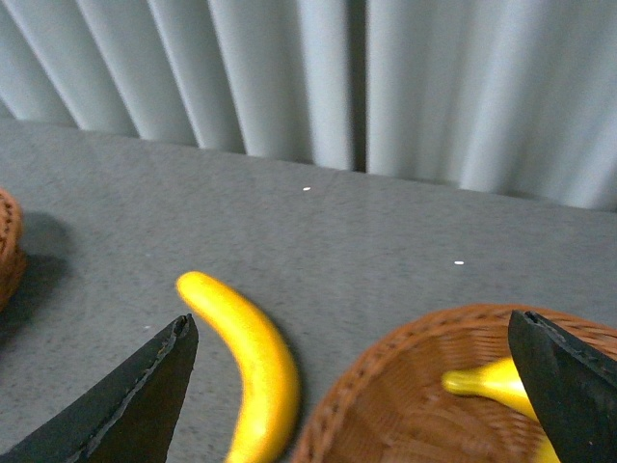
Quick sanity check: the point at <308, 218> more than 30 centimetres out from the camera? Yes.
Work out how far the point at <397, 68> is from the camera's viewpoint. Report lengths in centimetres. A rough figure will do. 39
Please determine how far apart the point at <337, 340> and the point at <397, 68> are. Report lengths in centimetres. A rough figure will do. 27
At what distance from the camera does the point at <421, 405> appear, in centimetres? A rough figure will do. 27
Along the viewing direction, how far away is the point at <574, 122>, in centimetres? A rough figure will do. 38
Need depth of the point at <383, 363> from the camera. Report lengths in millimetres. 243
